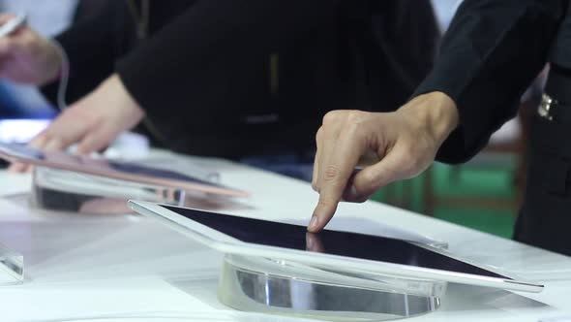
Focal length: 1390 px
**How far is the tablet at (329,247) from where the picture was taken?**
905 mm.

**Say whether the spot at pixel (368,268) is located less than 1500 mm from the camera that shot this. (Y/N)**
Y.

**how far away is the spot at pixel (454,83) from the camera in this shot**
1176 mm.

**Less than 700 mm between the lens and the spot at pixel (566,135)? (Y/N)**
N.

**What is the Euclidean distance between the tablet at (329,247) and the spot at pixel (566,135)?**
421 mm.

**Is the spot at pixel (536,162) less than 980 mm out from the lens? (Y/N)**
N.

